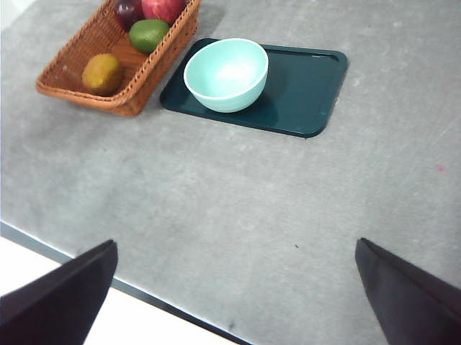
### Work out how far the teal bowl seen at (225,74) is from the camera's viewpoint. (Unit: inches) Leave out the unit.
20

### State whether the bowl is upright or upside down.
Upright

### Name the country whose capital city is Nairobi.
Kenya

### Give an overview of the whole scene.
A grey tabletop holds a brown basket of fruit-like items next to a dark rectangular tray with a pale teal bowl on it. Two dark gripper fingers reach in from the lower corners, and most of the table between them is clear.

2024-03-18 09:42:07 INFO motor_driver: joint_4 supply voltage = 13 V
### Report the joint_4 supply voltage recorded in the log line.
The joint_4 supply voltage was 13 V.

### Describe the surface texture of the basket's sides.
The basket's sides have a woven, wicker-like texture.

